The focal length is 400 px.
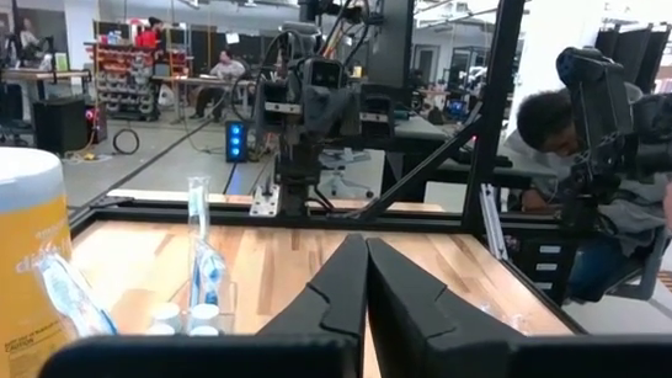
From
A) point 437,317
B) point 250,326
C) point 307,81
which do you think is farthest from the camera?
point 307,81

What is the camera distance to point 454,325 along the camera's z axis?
0.201 feet

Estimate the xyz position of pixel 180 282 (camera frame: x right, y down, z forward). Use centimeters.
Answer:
(-18.1, 10.9, 45.9)

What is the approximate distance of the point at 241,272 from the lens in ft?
1.604

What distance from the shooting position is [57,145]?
10.321 feet

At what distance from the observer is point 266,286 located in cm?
47.0

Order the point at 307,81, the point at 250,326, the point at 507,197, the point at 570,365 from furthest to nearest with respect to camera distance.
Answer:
1. the point at 507,197
2. the point at 307,81
3. the point at 250,326
4. the point at 570,365

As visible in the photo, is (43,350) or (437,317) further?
(43,350)

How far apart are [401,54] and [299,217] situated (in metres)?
0.462

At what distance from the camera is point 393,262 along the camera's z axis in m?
0.088

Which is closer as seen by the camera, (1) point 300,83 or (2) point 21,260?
(2) point 21,260

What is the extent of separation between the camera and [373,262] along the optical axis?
8.9 cm

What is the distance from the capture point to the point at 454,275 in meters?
0.529

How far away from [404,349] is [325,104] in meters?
0.445

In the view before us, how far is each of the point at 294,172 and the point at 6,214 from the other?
1.202ft

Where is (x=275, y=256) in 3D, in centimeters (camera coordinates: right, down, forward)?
(-8.1, 8.9, 52.8)

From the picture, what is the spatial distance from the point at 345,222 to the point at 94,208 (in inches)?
15.11

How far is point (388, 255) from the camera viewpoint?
0.092 metres

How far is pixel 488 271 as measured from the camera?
21.53 inches

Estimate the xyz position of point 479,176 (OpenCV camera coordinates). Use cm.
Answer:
(23.3, -2.0, 65.1)

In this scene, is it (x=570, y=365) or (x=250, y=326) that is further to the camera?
(x=250, y=326)

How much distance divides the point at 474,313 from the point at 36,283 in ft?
1.158
